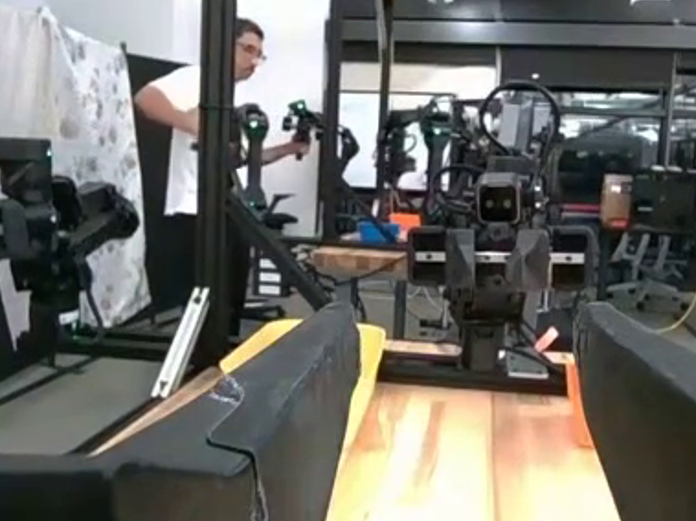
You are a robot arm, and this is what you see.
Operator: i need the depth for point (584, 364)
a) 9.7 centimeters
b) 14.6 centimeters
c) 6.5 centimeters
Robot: a) 9.7 centimeters
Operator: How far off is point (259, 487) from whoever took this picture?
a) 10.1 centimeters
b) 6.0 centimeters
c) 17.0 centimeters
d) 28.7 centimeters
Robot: b) 6.0 centimeters
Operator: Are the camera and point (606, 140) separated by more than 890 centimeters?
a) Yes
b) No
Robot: b) No
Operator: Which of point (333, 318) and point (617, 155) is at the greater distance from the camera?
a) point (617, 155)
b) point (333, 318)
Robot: a) point (617, 155)
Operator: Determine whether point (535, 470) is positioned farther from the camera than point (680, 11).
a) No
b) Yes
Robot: a) No
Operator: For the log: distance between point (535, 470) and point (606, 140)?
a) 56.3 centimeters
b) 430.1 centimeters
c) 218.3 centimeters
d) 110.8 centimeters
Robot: b) 430.1 centimeters
